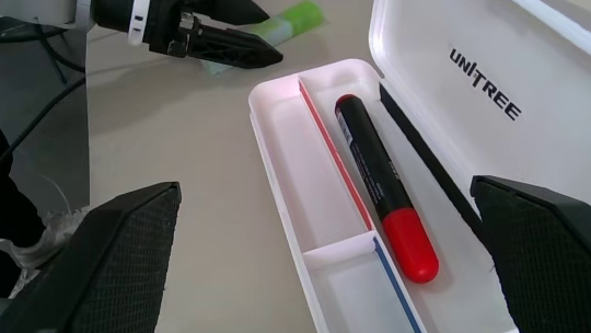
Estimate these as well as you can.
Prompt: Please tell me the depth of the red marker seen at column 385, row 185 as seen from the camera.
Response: 22.1 cm.

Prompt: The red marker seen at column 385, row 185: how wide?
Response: 1.7 cm.

